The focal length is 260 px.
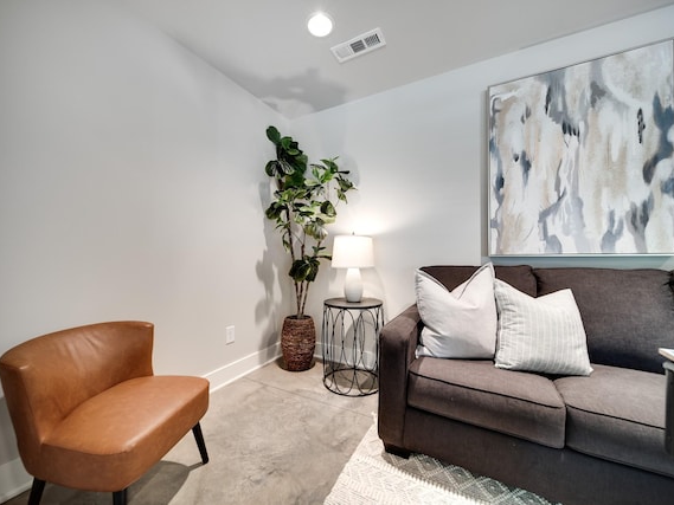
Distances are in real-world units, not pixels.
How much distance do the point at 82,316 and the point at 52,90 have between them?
1.12m

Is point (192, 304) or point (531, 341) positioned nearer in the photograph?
point (531, 341)

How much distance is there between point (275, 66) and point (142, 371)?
2.27 m

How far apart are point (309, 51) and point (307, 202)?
1197mm

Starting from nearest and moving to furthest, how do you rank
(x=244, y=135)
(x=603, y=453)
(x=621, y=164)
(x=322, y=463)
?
(x=603, y=453), (x=322, y=463), (x=621, y=164), (x=244, y=135)

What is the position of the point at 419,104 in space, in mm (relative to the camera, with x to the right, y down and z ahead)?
(695, -1254, 2255)

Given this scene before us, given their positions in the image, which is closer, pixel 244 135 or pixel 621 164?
pixel 621 164

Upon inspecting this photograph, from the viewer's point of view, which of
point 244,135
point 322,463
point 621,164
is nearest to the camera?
point 322,463

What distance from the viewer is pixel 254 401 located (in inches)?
71.9

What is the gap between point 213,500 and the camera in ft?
3.56

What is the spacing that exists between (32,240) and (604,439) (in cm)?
249

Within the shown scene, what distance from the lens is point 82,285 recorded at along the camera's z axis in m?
1.33

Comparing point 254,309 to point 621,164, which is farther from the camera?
point 254,309

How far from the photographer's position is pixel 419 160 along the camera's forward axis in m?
2.24

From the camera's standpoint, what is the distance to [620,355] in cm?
139

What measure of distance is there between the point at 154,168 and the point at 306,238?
144 cm

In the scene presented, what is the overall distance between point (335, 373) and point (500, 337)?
4.57 ft

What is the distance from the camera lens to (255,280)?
240 centimetres

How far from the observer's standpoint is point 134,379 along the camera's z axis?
1.28m

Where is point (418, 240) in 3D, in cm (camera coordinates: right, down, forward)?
(68, -10, 224)

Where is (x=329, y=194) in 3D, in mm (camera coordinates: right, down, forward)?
(-79, -583, 2643)

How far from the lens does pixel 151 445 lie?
0.92 metres

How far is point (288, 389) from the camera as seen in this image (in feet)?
6.55
